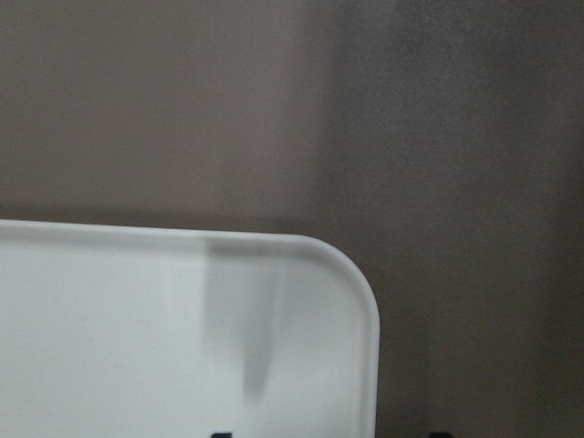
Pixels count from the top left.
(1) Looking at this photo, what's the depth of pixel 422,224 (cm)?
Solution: 17.2
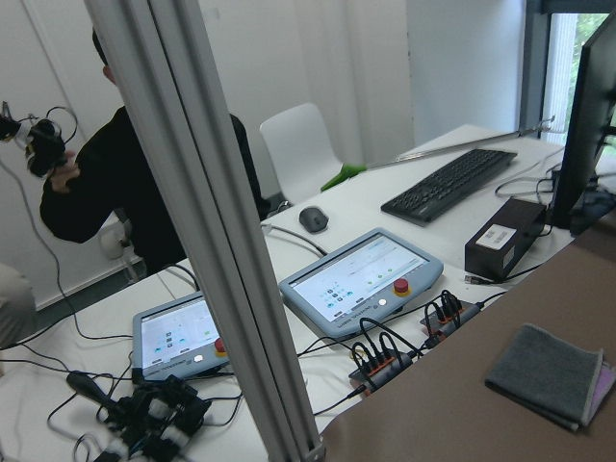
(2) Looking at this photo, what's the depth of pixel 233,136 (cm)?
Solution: 35.0
